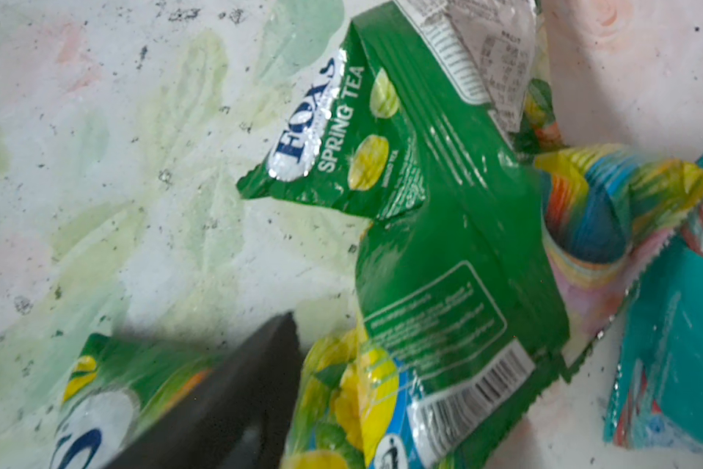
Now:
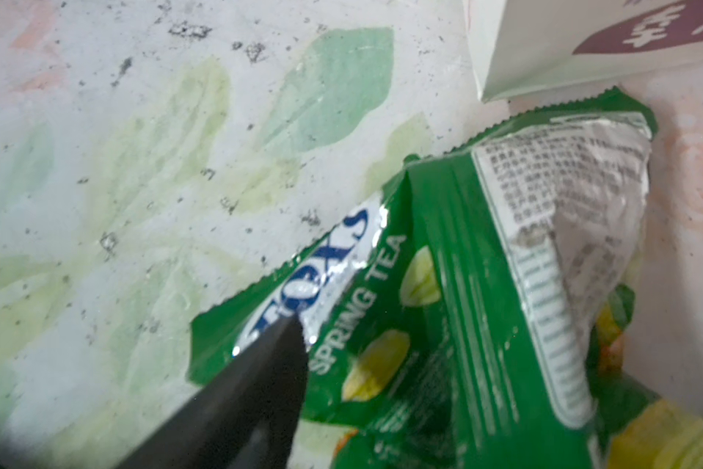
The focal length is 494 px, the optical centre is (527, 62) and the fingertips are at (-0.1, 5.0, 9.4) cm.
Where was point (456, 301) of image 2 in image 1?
[405, 92]
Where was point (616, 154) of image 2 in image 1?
out of view
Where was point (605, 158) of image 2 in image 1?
out of view
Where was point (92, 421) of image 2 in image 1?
[187, 299]
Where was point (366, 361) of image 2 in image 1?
[359, 159]
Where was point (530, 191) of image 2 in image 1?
[431, 1]
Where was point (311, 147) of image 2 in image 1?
[296, 71]
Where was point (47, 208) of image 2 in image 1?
[114, 166]
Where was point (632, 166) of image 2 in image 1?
out of view
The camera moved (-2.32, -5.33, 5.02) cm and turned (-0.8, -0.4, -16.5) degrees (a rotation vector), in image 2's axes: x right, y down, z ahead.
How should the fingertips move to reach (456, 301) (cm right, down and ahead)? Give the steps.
In image 1: (405, 92)
Lens distortion: small
Corrected for the turn = (405, 92) rotated by (0.8, 0.4, 16.5) degrees = (406, 50)
Disparity in y = 50 − 301 = -251 px
Pixels from centre = 50 − 62 = -12 px
Depth = (focal length × move down − pixels from centre × move ahead) ÷ disparity = (494 × (-5.33) − (-12) × 5.02) ÷ (-251) = (-2633.02 − (-60.24)) ÷ (-251) = -2572.78 ÷ (-251) = 10.3 cm
Right of the camera ≈ -1.4 cm
Down from the camera ≈ 4.6 cm
Offset = (right, down, depth) − fingertips = (-1.4, 4.6, 10.3) − (-0.1, 5.0, 9.4) = (-1.3, -0.4, 0.9) cm
Would the fingertips close on that exact spot? maybe
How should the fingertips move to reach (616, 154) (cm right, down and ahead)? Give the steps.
In image 1: out of view, so can't triangulate
Estimated depth ≈ 12.9 cm
Right of the camera ≈ 2.3 cm
Down from the camera ≈ 2.2 cm
Offset = (right, down, depth) − fingertips = (2.3, 2.2, 12.9) − (-0.1, 5.0, 9.4) = (2.4, -2.8, 3.5) cm
Would the fingertips close on that exact spot? no
